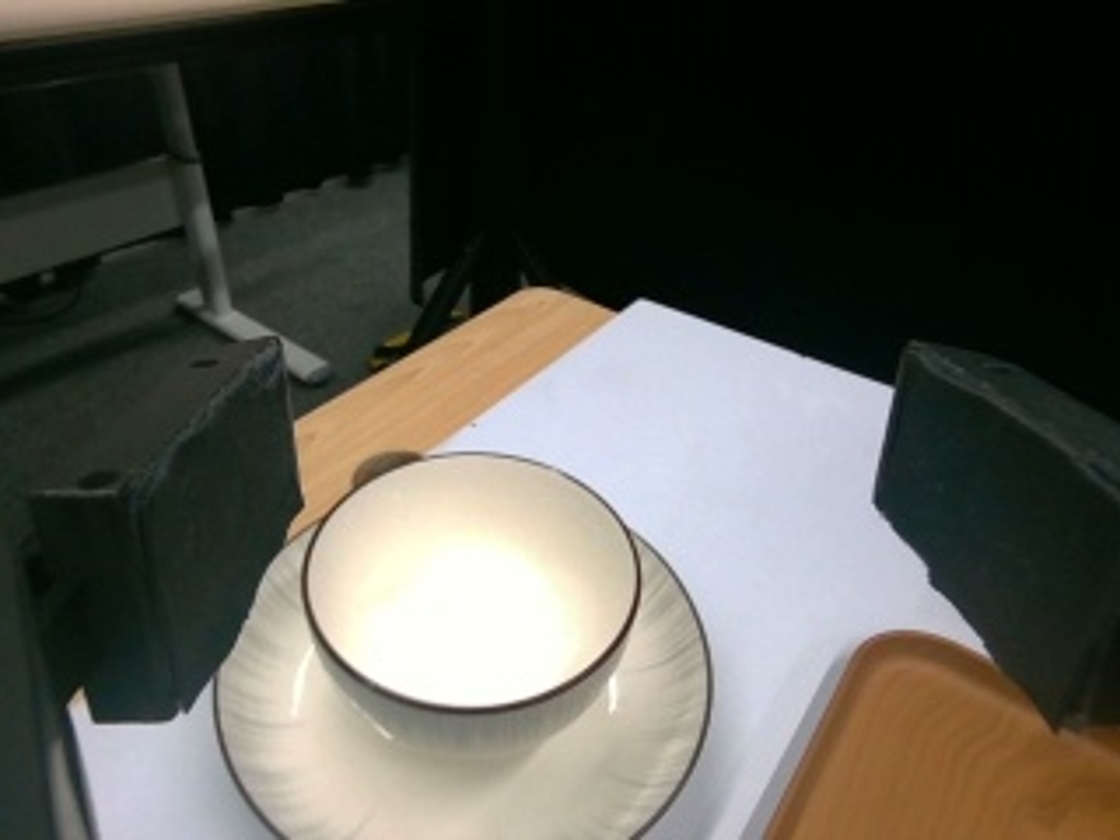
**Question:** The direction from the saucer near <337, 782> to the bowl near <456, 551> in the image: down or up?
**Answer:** Up

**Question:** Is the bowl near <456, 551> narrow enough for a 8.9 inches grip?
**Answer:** Yep

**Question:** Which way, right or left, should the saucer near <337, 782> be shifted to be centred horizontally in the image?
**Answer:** Right

